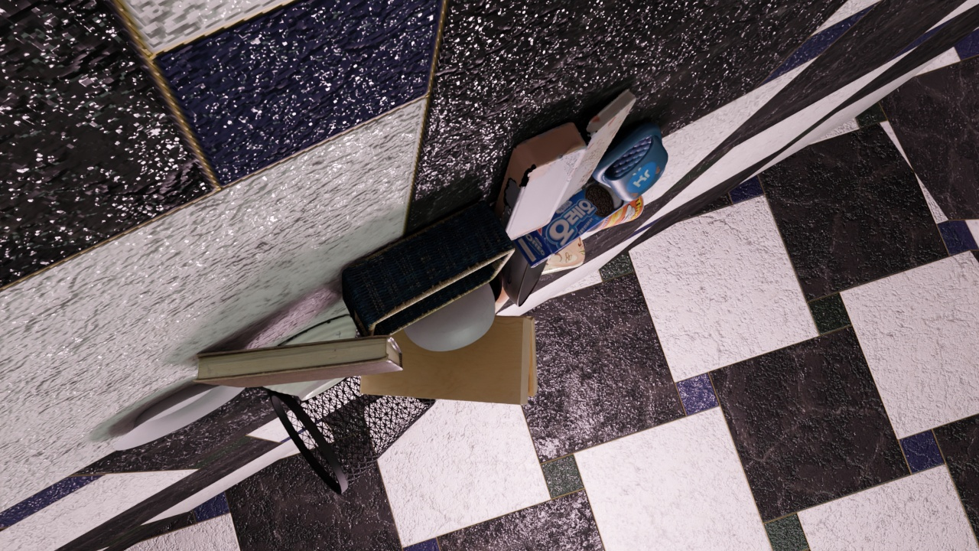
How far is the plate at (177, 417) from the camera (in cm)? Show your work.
Endpoints: (114, 449), (238, 387)
True size ≈ 17.8 cm
Size in the image = sqrt((238 - 114)^2 + (449 - 387)^2) = 139 px
Focal length ≈ 700 px
Depth = focal length * true size / size in the image = 700 * 17.8 / 139 = 89.6 cm
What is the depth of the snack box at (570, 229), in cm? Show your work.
Endpoints: (521, 255), (640, 197)
True size ≈ 19.3 cm
Size in the image = sqrt((640 - 521)^2 + (255 - 197)^2) = 132 px
Depth = focal length * true size / size in the image = 700 * 19.3 / 132 = 102.3 cm
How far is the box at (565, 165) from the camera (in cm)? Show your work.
Endpoints: (630, 90), (503, 225)
True size ≈ 21.0 cm
Size in the image = sqrt((630 - 503)^2 + (225 - 90)^2) = 185 px
Depth = focal length * true size / size in the image = 700 * 21.0 / 185 = 79.5 cm
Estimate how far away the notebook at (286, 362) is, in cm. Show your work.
Endpoints: (196, 375), (402, 354)
True size ≈ 24.6 cm
Size in the image = sqrt((402 - 196)^2 + (375 - 354)^2) = 207 px
Depth = focal length * true size / size in the image = 700 * 24.6 / 207 = 83.2 cm
